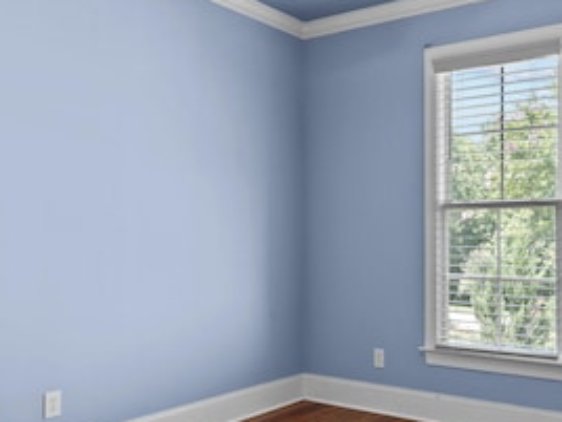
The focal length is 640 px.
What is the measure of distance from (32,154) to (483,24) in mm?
2553

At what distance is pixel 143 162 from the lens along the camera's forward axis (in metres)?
3.67

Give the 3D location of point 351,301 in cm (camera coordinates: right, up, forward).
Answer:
(49, -62, 432)

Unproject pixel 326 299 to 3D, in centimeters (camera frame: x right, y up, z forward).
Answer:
(33, -62, 446)

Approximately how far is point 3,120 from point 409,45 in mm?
2372

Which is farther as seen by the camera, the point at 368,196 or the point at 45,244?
the point at 368,196

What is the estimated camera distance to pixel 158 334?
3676 mm

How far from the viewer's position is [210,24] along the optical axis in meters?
4.08

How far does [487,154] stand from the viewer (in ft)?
12.3

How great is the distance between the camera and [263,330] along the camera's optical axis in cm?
429

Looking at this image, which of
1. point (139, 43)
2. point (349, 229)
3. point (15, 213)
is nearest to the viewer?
point (15, 213)

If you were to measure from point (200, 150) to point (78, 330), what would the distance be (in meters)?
1.26

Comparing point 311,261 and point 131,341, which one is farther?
point 311,261

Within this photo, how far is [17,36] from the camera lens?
319 cm

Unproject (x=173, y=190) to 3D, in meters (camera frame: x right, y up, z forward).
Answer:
(-0.59, 0.11, 3.81)

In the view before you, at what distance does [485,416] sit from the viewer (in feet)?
11.7

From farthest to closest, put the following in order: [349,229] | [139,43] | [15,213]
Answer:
[349,229] → [139,43] → [15,213]

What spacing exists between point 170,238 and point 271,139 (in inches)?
42.0

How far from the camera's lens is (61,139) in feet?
10.9

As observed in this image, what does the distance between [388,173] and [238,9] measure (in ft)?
4.54

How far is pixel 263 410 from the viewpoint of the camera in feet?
13.8

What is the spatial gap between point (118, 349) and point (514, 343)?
7.20ft

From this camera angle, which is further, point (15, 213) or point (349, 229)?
point (349, 229)
